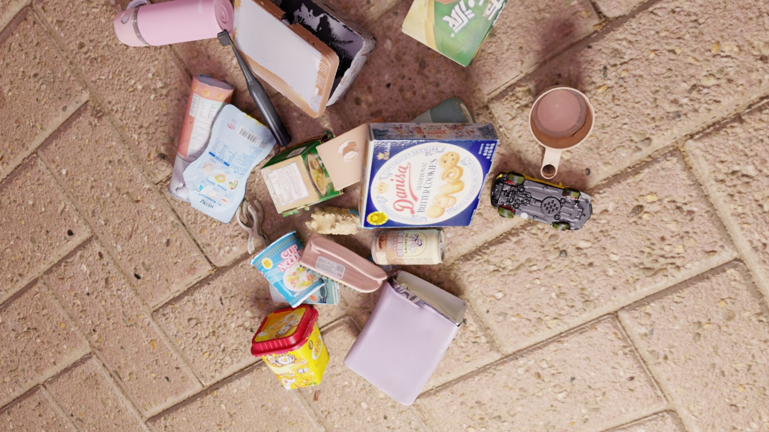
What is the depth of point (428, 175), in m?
0.79
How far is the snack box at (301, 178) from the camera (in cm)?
91.0
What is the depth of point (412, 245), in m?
0.89
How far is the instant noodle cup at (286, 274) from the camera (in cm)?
96.8
